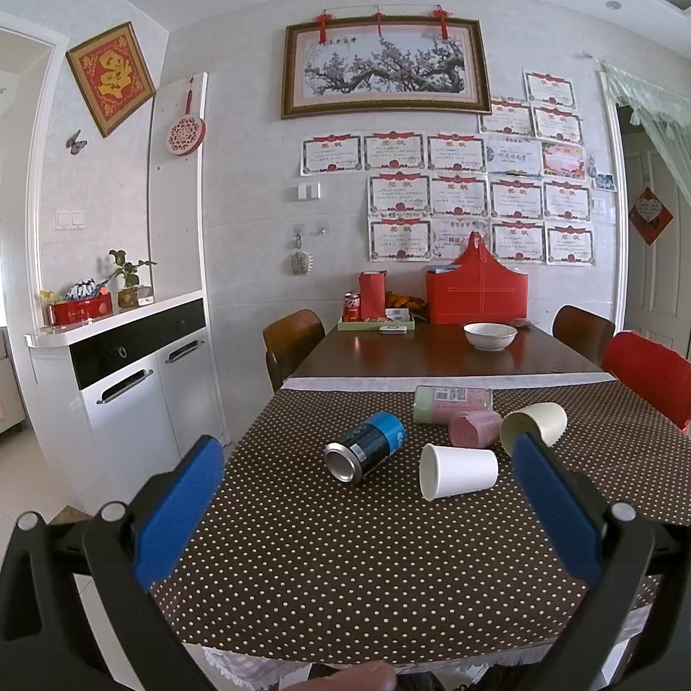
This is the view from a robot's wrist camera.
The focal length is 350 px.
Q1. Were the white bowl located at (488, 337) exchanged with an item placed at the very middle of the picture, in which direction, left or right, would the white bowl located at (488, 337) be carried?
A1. left

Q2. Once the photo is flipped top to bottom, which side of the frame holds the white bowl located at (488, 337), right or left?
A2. right

